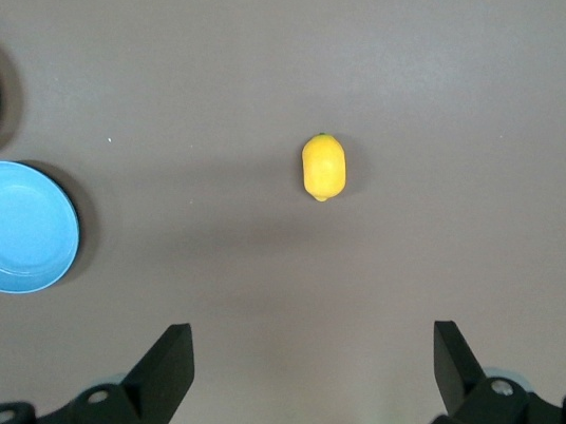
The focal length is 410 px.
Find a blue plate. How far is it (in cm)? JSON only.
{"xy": [38, 218], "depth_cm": 59.5}
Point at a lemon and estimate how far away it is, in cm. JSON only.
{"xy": [322, 152], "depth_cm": 53.5}
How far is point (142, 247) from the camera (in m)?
0.613
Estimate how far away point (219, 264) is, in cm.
61.8
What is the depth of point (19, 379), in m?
0.659
